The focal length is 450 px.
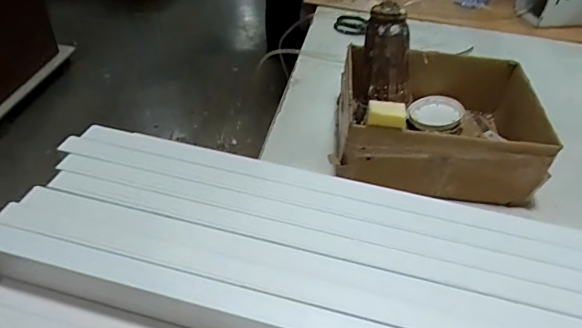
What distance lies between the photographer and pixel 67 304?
41.9cm

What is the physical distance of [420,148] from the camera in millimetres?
656

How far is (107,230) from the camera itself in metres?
0.42

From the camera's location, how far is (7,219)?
42.4cm

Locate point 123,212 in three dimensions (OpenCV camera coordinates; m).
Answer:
(-0.164, 0.048, 0.443)

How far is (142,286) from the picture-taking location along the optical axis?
1.248 ft

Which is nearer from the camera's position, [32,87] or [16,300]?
[16,300]

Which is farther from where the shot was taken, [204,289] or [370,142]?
[370,142]

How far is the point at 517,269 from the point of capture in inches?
16.08

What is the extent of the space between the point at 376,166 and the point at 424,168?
70 mm

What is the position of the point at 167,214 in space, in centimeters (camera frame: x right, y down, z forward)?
(-12.2, 5.0, 44.2)

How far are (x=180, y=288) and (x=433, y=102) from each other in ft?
2.10

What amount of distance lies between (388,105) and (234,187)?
28.2 cm

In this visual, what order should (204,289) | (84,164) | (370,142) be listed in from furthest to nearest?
(370,142) > (84,164) > (204,289)

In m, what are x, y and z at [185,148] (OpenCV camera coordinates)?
(-0.121, -0.017, 0.515)

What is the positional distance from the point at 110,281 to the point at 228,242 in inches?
4.14

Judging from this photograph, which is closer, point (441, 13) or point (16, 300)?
point (16, 300)

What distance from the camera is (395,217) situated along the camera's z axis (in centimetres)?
44.8

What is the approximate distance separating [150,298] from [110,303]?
0.05 meters

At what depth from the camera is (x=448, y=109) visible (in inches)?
33.32

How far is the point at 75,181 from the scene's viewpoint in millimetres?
466

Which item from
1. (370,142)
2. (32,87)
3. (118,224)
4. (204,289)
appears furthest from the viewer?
(32,87)
